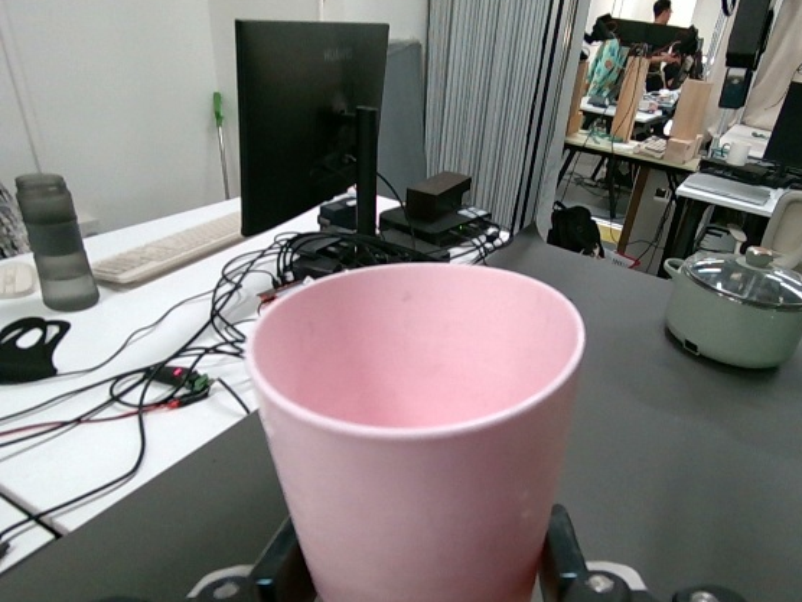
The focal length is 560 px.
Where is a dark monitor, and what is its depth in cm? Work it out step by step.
Location: (306, 72)
Edges: (311, 22), (311, 207)
Span in the image = 207 - 22 = 185 px
Physical span ≈ 30.8 cm
Depth = focal length · physical span / span in the image = 560 · 30.8 / 185 = 93.2 cm
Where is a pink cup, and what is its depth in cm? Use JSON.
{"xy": [414, 383], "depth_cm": 15.6}
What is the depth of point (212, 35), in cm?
236.3
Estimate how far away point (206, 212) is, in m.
1.366
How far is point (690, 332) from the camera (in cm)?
102.9
